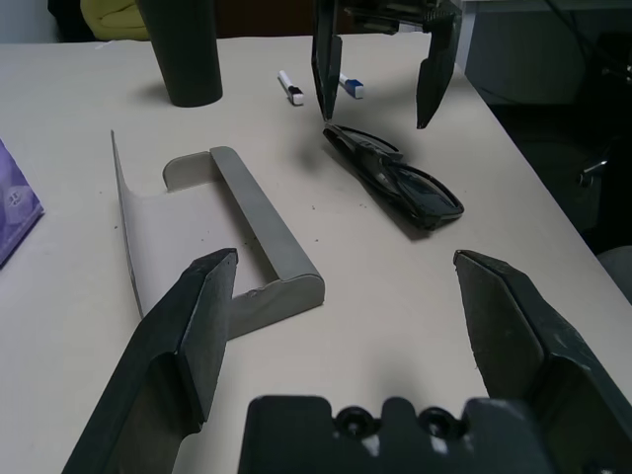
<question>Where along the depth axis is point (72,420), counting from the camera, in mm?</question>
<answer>161 mm.</answer>
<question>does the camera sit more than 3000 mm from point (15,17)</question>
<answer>No.</answer>
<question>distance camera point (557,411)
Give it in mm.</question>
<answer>76 mm.</answer>
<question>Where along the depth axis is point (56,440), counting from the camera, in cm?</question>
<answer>15.5 cm.</answer>
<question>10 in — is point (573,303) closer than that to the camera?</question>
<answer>Yes.</answer>
